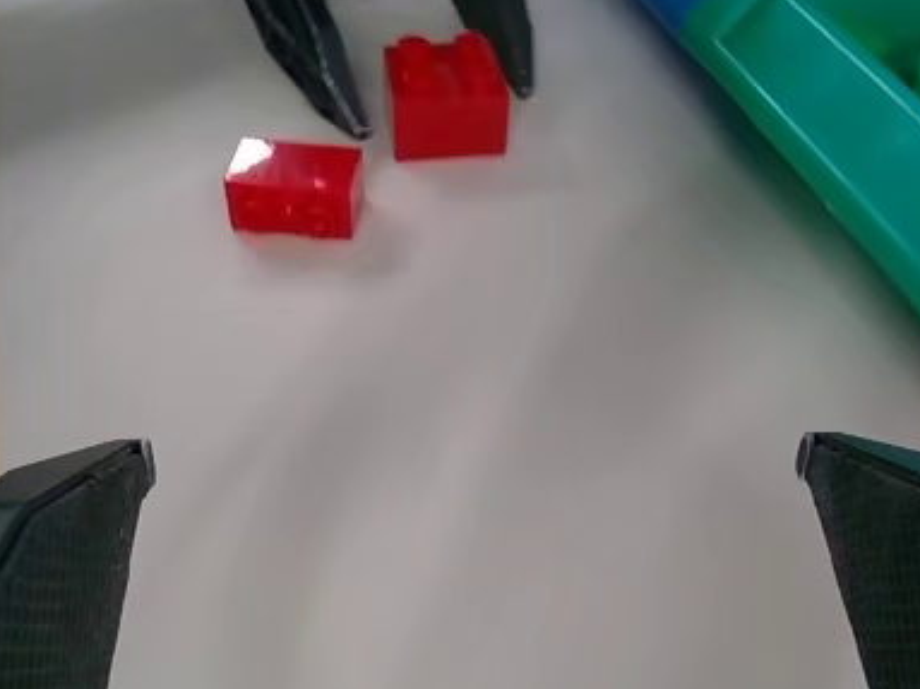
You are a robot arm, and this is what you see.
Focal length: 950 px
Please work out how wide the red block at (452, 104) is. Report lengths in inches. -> 1.2in
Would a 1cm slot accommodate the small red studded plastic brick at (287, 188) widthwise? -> No
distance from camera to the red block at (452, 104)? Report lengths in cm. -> 25.6cm
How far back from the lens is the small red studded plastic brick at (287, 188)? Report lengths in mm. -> 233mm
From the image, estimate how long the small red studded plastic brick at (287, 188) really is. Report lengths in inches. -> 1.3in
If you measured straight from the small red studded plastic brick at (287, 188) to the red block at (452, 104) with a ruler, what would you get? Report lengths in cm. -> 5.4cm
